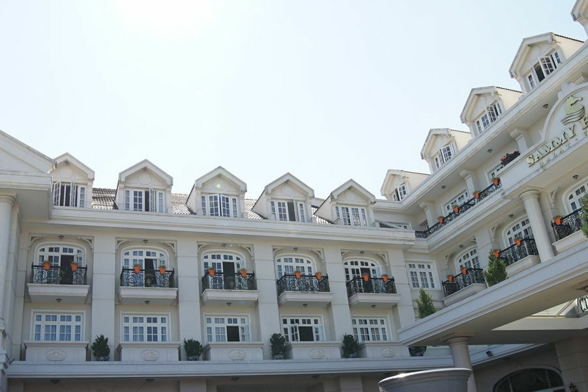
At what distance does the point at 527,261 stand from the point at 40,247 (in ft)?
65.5

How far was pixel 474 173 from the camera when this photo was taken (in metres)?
28.9

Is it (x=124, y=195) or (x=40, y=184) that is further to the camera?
(x=124, y=195)

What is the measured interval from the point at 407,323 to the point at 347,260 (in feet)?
13.2

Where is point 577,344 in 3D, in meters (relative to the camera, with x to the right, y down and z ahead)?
(10.06, 5.43, 20.68)

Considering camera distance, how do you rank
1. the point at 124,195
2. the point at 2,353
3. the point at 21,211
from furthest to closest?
the point at 124,195
the point at 21,211
the point at 2,353

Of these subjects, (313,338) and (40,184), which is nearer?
(40,184)

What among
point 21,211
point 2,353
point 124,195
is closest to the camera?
point 2,353

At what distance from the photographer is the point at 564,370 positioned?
21084 mm

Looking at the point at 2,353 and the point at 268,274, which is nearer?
the point at 2,353

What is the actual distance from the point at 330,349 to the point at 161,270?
7899 mm

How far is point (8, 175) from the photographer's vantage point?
63.7ft

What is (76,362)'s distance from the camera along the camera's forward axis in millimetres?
18877

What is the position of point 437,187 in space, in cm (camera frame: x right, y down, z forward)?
(727, -25, 3032)

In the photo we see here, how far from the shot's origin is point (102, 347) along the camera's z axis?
19688 mm

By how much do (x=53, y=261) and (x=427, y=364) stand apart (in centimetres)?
1650

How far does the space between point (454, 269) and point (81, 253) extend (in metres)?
18.3

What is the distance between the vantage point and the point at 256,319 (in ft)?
78.4

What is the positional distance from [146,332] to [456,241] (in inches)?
617

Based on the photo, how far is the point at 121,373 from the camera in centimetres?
1930

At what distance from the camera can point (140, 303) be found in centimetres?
2219

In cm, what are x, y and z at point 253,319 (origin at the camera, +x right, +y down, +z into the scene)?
(-184, 547, 2393)

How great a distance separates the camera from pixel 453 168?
93.7 ft
